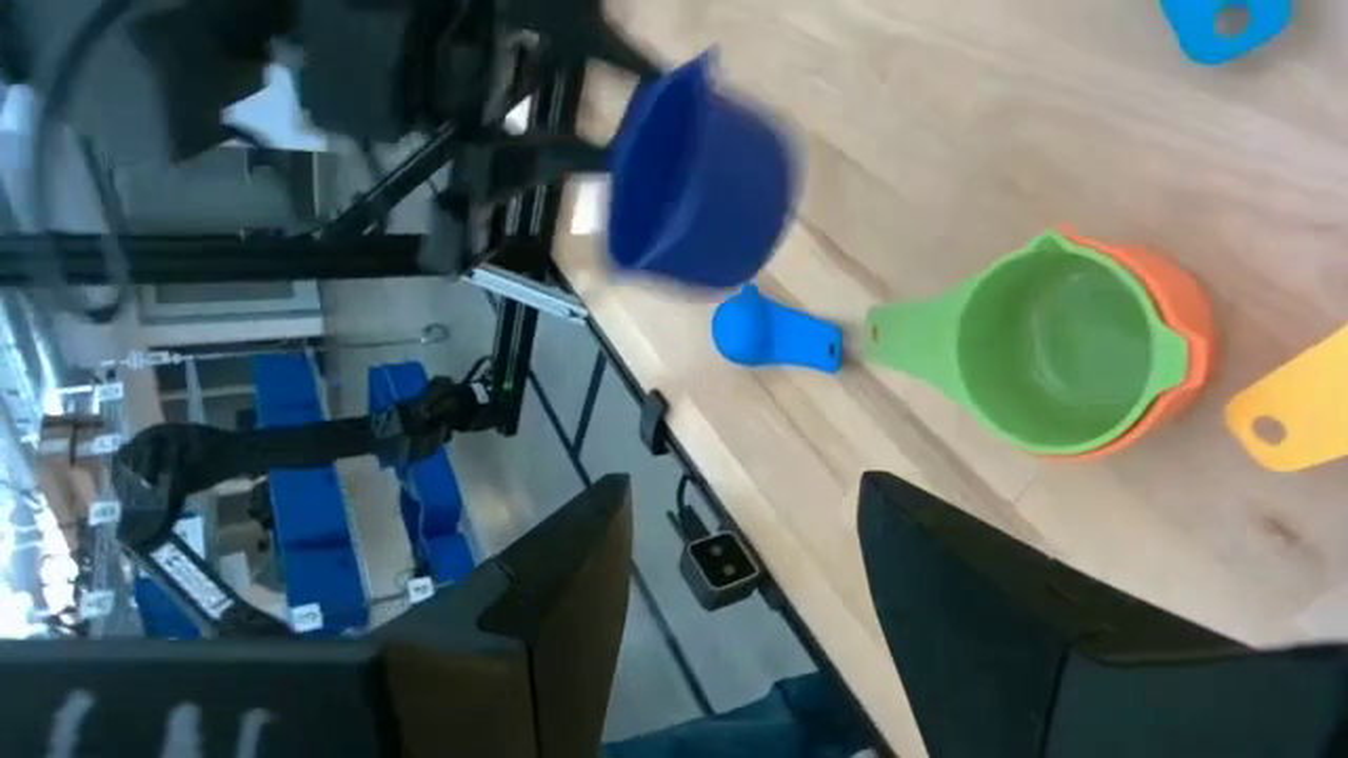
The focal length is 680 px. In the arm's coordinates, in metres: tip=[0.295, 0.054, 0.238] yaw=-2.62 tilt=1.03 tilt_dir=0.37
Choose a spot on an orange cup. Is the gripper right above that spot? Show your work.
Orange cup: pixel (1180, 316)
Spot straight below the gripper: (1276, 363)
Gap right in the picture ≈ -0.023 m
Gap up in the picture ≈ 0.013 m
Picture right, in the arm's axes = (cos(yaw), sin(yaw)) = (cos(-2.62), sin(-2.62)) = (-0.867, -0.498)
Picture up, in the arm's axes = (-sin(yaw), cos(yaw)) = (0.498, -0.867)
Move = gap right * picture right + gap up * picture up = -0.023 * (-0.867, -0.498) + 0.013 * (0.498, -0.867) = (0.026, 0.000) m
Goal = tip + move = (0.295, 0.054) + (0.026, 0.000) = (0.321, 0.054) m
Length of the move = sqrt(0.026^2 + 0.000^2) = 0.026 m
Lined up (within 0.02 m)? 0.026 >= 0.02, so no
